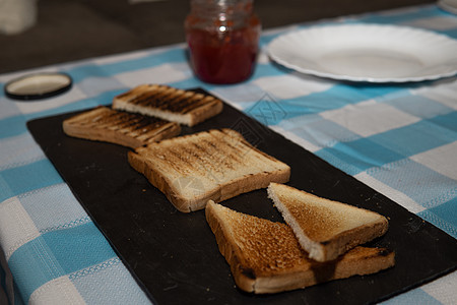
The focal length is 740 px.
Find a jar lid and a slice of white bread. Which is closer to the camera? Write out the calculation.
Jar lid: at (38, 85), depth ≈ 75.0 cm
Slice of white bread: at (280, 255), depth ≈ 48.6 cm
Comparison: 48.6 < 75.0
Closer: slice of white bread
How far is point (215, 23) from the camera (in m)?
0.714
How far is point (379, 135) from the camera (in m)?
0.648
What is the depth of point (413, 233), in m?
0.513
